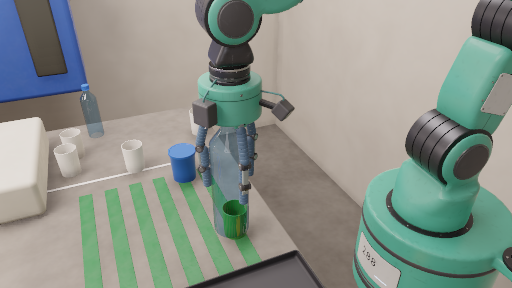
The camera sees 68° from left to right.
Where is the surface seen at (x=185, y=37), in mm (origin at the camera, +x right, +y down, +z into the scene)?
(-510, -770, 2762)

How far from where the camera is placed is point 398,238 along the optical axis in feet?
2.767

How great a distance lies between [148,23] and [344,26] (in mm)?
1314

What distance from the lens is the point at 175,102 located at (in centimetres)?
297.2

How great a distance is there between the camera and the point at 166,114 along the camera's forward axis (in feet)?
6.214

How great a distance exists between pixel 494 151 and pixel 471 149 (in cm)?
94.3

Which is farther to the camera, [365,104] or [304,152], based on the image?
[304,152]

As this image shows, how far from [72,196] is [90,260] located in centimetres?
33.9

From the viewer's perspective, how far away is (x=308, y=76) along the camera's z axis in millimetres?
2751

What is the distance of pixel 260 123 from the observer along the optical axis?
340.1 centimetres

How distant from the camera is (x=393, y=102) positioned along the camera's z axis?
200.4 centimetres

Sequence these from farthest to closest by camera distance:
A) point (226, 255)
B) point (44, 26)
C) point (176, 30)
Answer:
point (176, 30) → point (44, 26) → point (226, 255)

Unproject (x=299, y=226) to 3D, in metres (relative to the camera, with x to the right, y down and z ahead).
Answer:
(0.265, 0.503, 2.330)

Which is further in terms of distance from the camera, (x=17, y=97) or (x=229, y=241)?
(x=17, y=97)

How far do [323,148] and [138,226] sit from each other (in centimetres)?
178.9

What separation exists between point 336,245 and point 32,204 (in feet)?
5.179

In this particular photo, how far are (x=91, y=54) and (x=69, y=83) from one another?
1.865 feet

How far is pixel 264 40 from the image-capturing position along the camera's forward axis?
9.936ft

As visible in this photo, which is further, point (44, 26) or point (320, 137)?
point (320, 137)

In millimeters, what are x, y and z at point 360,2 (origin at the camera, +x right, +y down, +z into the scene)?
(568, -770, 2078)

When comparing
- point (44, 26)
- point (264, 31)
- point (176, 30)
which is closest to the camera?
point (44, 26)

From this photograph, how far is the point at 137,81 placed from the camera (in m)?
2.773

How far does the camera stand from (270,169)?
2.848 m
